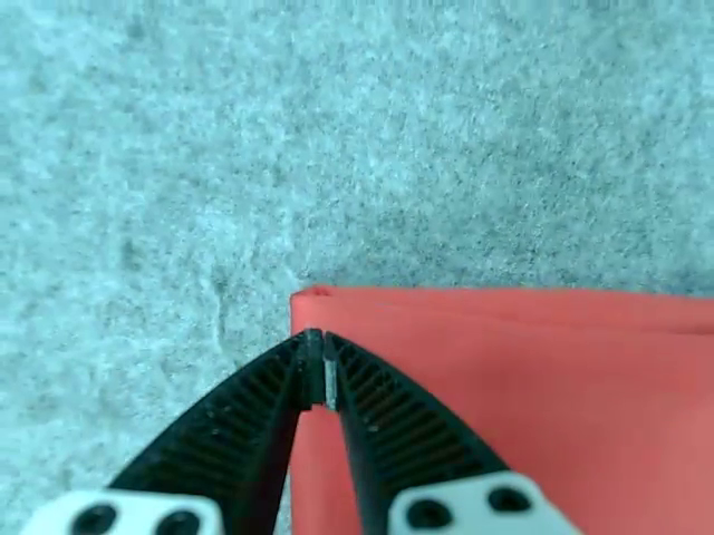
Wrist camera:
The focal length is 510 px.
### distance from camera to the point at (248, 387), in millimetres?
105 millimetres

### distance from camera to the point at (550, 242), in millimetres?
153 millimetres

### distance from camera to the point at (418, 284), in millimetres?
151 millimetres

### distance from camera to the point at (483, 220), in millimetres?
150 millimetres

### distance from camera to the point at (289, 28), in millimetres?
137 millimetres

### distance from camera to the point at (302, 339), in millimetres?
124 millimetres

